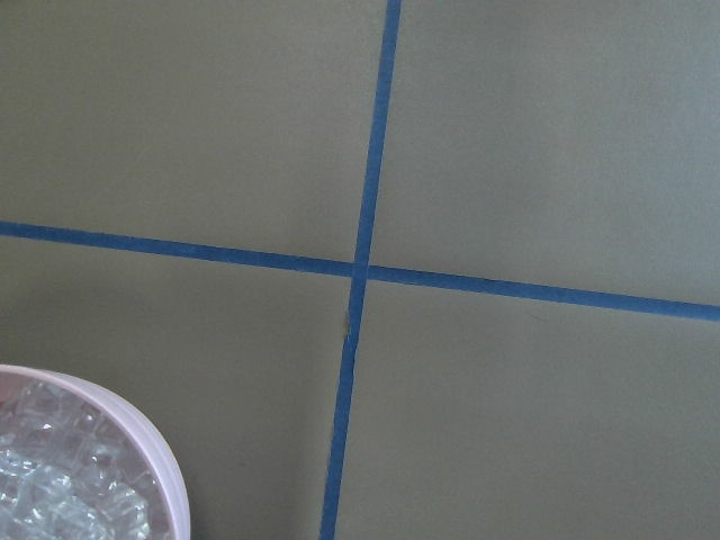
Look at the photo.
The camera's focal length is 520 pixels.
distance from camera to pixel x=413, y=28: 0.372 m
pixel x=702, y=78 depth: 0.365 m
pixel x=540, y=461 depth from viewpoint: 0.348 m
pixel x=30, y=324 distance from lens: 0.361 m
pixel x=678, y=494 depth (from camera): 0.345 m
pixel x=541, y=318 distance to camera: 0.355 m
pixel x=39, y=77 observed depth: 0.374 m
